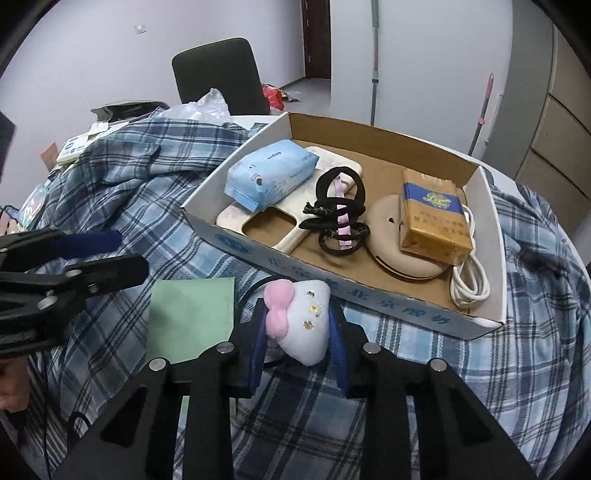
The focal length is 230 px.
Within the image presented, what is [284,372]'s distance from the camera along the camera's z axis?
0.123 meters

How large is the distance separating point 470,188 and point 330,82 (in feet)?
12.739

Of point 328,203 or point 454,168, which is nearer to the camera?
point 328,203

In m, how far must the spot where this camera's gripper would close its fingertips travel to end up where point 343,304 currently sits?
0.039

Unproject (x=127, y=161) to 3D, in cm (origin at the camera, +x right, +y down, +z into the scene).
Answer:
(-22.3, -11.3, 22.7)

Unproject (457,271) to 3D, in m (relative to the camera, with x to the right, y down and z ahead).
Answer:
(0.118, 0.018, 0.133)

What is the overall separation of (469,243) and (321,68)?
411.8 centimetres

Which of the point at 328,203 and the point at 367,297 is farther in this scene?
the point at 328,203

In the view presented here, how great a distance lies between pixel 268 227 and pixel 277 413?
0.461 ft

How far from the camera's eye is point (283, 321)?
0.100 metres

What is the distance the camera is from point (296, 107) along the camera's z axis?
2291 millimetres

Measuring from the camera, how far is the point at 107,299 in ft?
0.507

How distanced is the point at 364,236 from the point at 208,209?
0.127m

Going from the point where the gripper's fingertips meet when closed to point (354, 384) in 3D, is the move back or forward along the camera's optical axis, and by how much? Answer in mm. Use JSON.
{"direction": "back", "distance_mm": 64}

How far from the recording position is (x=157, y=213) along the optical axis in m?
0.214

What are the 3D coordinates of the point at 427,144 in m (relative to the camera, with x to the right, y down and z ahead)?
(0.143, -0.109, 0.196)

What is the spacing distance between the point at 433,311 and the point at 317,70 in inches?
165.20

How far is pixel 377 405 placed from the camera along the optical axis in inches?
1.97

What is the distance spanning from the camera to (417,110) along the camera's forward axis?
92.0cm

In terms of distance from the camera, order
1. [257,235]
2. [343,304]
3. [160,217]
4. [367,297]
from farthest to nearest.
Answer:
[160,217] > [257,235] > [343,304] > [367,297]

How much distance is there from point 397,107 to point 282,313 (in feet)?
4.238

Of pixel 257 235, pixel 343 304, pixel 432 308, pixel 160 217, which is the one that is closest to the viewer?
pixel 432 308

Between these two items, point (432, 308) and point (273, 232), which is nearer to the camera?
point (432, 308)

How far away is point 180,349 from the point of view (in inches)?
4.96

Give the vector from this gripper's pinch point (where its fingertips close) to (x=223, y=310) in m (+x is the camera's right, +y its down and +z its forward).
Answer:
(-0.048, 0.005, 0.010)

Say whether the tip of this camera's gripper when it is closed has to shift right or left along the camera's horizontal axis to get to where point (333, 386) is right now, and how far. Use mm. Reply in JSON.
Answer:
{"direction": "right", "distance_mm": 22}

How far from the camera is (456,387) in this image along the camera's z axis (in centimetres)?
5.0
